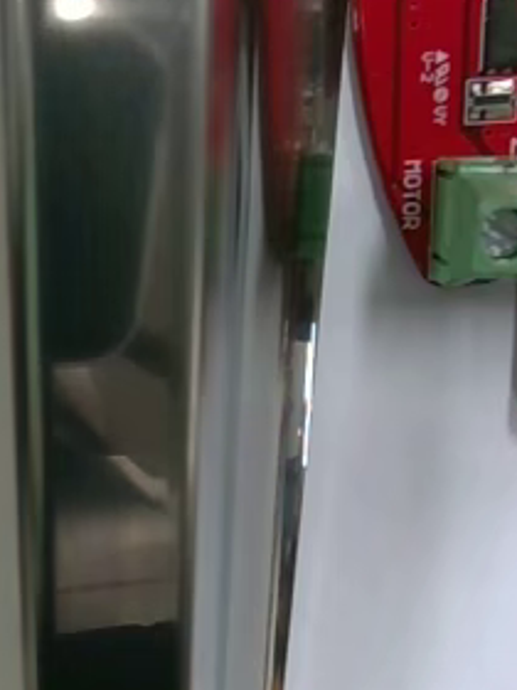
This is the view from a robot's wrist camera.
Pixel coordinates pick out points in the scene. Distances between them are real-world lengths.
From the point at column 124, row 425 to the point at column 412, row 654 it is 2.7 inches.
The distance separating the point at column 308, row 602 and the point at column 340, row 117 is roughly 2.2 inches.
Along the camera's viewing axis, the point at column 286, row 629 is 4.6 inches out.
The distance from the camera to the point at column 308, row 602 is 4.6 inches.
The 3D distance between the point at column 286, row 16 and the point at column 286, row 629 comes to 2.7 inches.
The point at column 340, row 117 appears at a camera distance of 4.2 inches.
